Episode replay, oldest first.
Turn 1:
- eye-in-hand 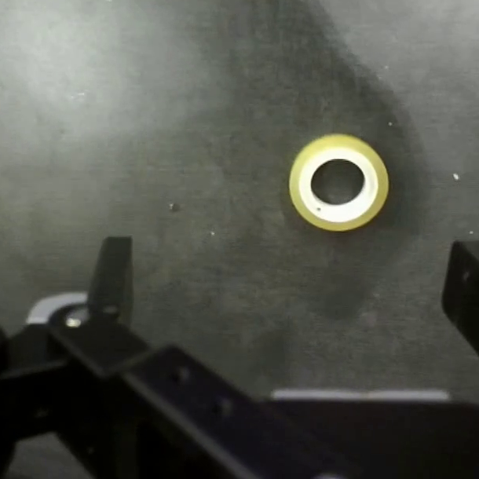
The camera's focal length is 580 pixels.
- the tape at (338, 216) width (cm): 4.7
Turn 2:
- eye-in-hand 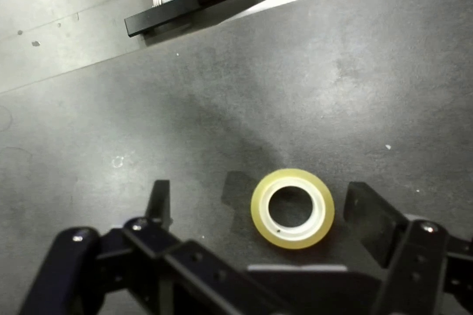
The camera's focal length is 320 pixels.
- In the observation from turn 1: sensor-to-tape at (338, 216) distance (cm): 28.2
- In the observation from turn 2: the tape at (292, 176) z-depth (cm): 18.6
